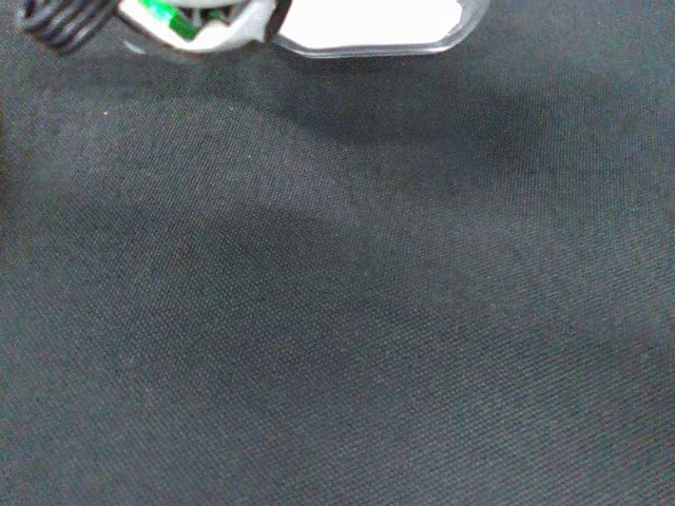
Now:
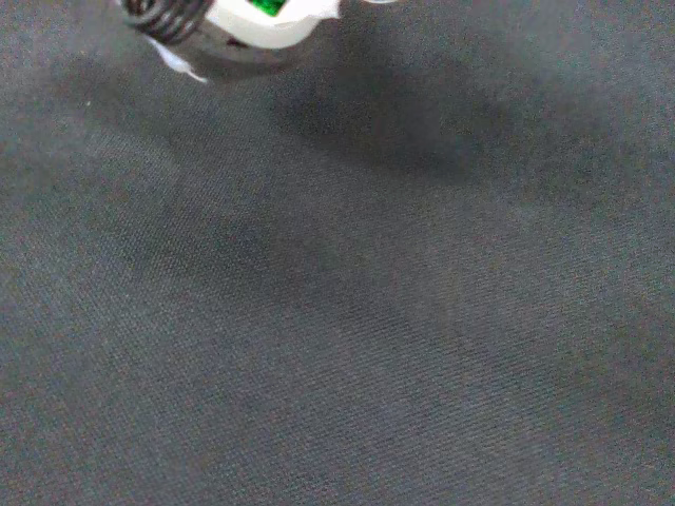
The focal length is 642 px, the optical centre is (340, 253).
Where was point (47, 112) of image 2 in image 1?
[212, 160]
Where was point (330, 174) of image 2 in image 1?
[517, 195]
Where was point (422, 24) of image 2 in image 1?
[565, 36]
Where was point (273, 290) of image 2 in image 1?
[494, 323]
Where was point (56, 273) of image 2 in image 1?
[262, 327]
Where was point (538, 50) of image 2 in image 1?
out of view
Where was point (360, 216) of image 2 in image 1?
[562, 236]
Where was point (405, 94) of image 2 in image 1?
[570, 106]
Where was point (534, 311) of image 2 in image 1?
out of view
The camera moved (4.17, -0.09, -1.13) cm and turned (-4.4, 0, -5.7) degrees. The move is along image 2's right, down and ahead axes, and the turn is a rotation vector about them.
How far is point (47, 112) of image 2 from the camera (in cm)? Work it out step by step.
Same point in image 1: (212, 160)
Lens distortion: small
Without the rotation = (212, 160) rotated by (4.4, 0, 5.7) degrees = (223, 97)
Shift in x = 223 - 47 = 176 px
Pixels from centre = 223 - 340 = -117 px
Depth = (focal length * move right - pixels from centre * move ahead) / shift = (642 * 4.17 - (-117) * (-1.13)) / 176 = (2677.14 - 132.21) / 176 = 2544.93 / 176 = 14.5 cm
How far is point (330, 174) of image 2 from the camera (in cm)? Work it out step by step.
Same point in image 1: (517, 195)
Lens distortion: small
Without the rotation = (517, 195) rotated by (4.4, 0, 5.7) degrees = (526, 163)
Shift in x = 526 - 330 = 196 px
Pixels from centre = 526 - 340 = 186 px
Depth = (focal length * move right - pixels from centre * move ahead) / shift = (642 * 4.17 - 186 * (-1.13)) / 196 = (2677.14 - (-210.18)) / 196 = 2887.32 / 196 = 14.7 cm
